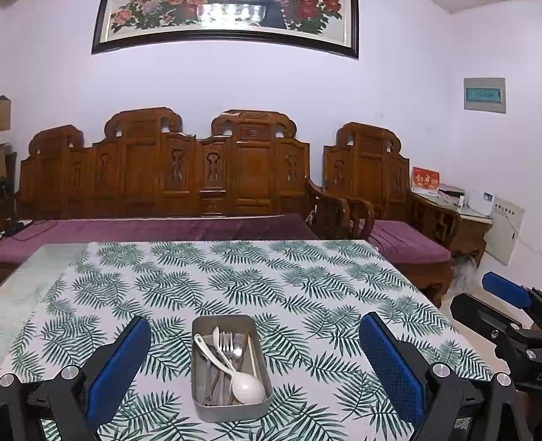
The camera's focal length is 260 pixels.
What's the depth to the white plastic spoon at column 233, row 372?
Maybe 0.38 m.
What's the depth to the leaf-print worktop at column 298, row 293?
Maybe 0.67 m.
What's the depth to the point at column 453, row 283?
Maybe 1.55 m.
